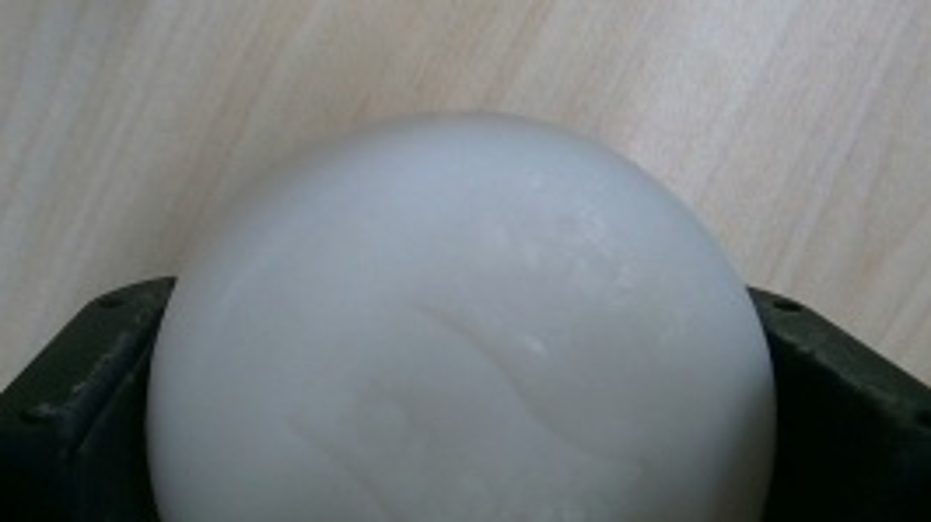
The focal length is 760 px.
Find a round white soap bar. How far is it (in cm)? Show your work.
Location: (460, 387)
Opposite edges: (152, 408), (771, 408)
Apparent span = 771 − 152 = 619 px
Actual span ≈ 6.2 cm
Depth = focal length × actual span / apparent span = 760 × 6.2 / 619 = 7.6 cm
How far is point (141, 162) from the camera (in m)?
0.138
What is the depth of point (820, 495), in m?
0.075
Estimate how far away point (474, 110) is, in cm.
14.0
